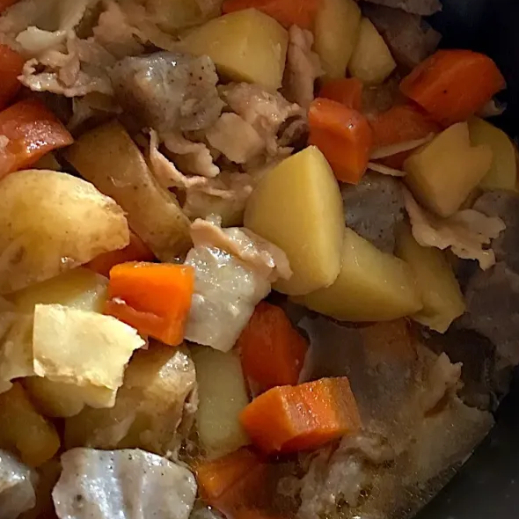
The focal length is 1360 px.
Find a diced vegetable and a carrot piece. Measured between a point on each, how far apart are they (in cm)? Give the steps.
Diced vegetable: at (300, 220), depth: about 36.5 cm
Carrot piece: at (301, 415), depth: about 35.7 cm
Offset in the image plane: about 5.1 cm
Depth offset = 36.5 - 35.7 = 0.8 cm
Distance = sqrt(offset in the image plane^2 + depth offset^2) = sqrt(5.1^2 + 0.8^2) = 5.2 cm
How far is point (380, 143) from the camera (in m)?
0.398
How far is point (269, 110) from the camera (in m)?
0.378
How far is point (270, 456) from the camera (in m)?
0.365
